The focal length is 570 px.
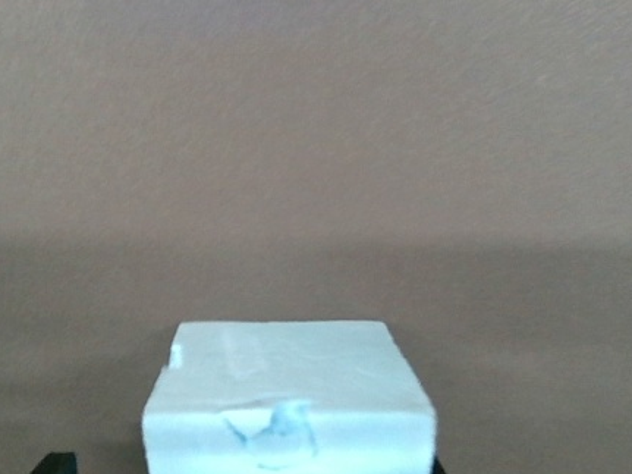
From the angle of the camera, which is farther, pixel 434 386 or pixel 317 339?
pixel 434 386

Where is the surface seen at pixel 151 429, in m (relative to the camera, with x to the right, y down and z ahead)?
(-0.034, 0.040, 0.112)

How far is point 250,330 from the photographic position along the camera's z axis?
0.526 feet

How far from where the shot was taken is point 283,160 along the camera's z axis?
160 millimetres

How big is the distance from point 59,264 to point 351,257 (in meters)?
0.08

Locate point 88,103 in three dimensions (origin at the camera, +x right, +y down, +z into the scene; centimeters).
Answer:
(-6.2, -3.6, 15.1)

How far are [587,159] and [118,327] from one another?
0.14 m

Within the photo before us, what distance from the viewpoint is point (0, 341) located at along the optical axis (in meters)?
0.16

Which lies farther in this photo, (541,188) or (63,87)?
(541,188)

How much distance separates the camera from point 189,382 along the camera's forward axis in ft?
0.41

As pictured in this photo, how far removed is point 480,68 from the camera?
6.38 inches

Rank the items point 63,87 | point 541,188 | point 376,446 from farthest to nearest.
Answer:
point 541,188
point 63,87
point 376,446

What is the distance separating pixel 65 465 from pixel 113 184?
0.08m

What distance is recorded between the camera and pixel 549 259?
0.572 feet

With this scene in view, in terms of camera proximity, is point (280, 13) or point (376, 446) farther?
point (280, 13)

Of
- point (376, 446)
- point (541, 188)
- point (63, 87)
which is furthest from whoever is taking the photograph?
point (541, 188)

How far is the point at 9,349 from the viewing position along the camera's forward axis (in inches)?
6.29

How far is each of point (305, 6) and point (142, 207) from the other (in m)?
0.07

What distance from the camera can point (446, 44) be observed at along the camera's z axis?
16.0 cm

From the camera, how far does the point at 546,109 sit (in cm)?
16.6

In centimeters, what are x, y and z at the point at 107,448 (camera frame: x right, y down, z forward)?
(-6.5, 6.6, 16.9)

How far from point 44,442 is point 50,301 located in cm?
4.6
